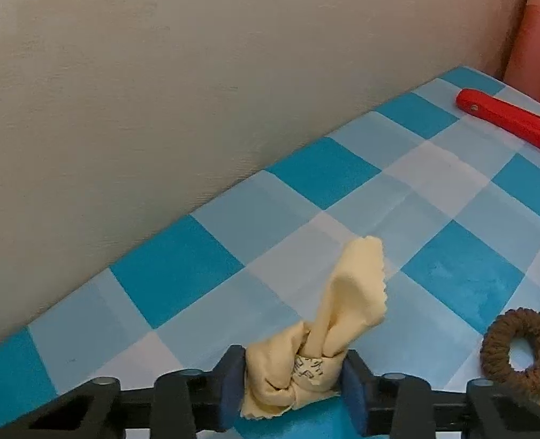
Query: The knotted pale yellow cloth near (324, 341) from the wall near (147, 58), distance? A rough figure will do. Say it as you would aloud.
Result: fourteen centimetres
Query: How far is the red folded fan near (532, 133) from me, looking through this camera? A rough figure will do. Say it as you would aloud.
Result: twenty-eight centimetres
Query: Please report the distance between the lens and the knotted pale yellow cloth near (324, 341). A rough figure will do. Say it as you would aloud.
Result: twelve centimetres
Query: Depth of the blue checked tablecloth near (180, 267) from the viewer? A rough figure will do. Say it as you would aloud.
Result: twenty centimetres
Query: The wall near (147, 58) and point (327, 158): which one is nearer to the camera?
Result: the wall near (147, 58)
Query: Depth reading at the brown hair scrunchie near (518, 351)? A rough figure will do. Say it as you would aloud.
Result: sixteen centimetres
